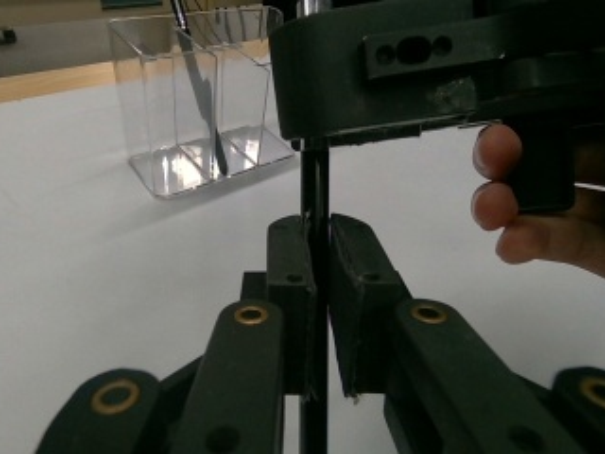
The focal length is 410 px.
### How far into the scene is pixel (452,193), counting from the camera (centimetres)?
35.0 cm

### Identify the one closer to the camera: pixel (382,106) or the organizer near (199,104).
pixel (382,106)

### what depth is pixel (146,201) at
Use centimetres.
27.8 cm

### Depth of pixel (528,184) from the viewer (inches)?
5.9 in

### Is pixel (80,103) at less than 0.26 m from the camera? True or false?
false

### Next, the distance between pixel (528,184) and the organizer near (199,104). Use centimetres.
18.7 cm

